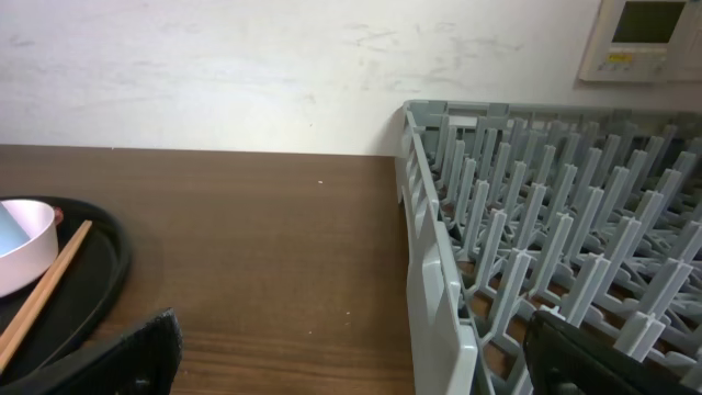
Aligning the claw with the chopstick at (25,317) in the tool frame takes 26cm to the left and 14cm down.
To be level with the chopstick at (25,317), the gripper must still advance 14cm.
